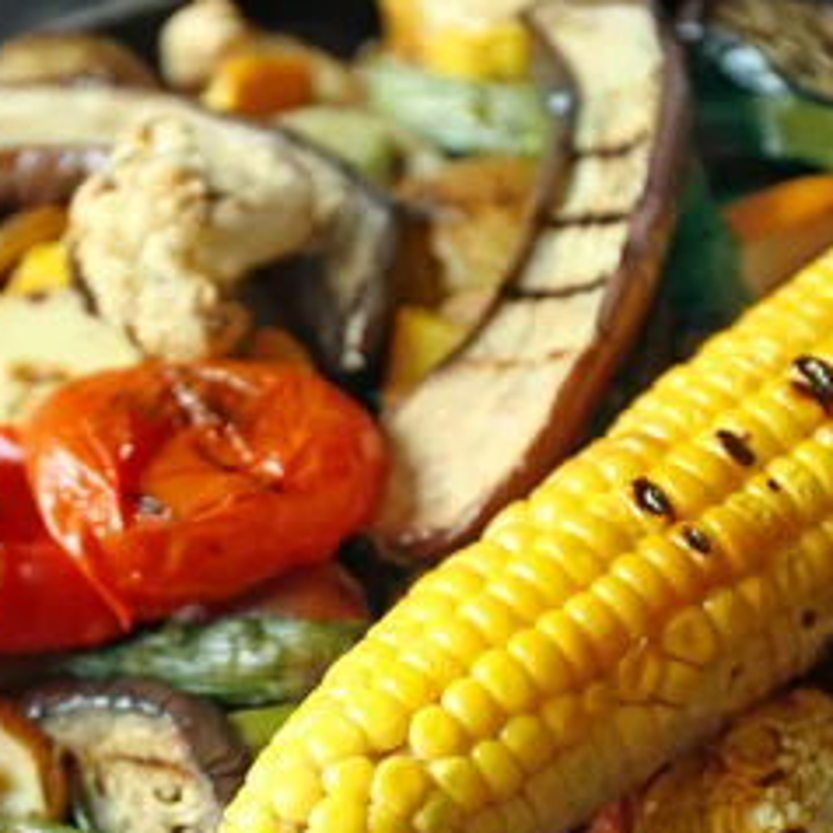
how far away is the grilled vegetable at pixel (750, 509) from the camera in this shot
Measured from the camera, the grilled vegetable at pixel (750, 509) is 631 millimetres away.
Could you estimate how far the grilled eggplant slice at pixel (551, 281) is from the camera?
From the lens, the grilled eggplant slice at pixel (551, 281) is about 686 millimetres away.
How far does the camera sit from the surface at (554, 316)?
Looking through the camera, the surface at (554, 316) is about 680 millimetres away.
Tell me the distance from the viewpoint to the surface at (537, 533).
The depth of the surface at (537, 533) is 627 millimetres.
How far away from the viewer does the surface at (376, 813) sit?
The distance between the camera and the surface at (376, 813) comes out to 598 millimetres.
